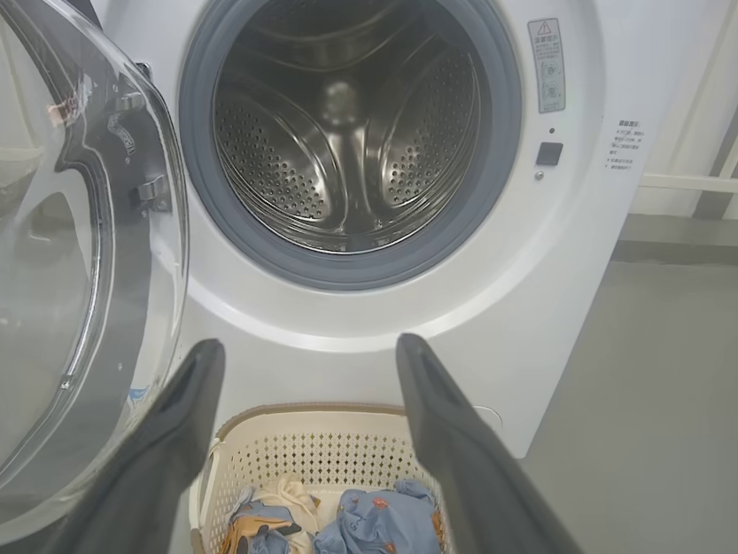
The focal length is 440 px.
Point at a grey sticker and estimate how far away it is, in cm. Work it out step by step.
Position in the image: (545, 27)
Edge pixels: (542, 20), (555, 111)
Size in pixels = sqrt((555 - 542)^2 + (111 - 20)^2) = 92 px
True size ≈ 8.1 cm
Depth = focal length * true size / size in pixels = 440 * 8.1 / 92 = 38.7 cm
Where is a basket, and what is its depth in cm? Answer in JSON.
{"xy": [336, 443], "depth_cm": 58.6}
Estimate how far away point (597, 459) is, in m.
0.659
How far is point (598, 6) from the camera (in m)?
0.352
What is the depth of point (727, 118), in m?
1.201
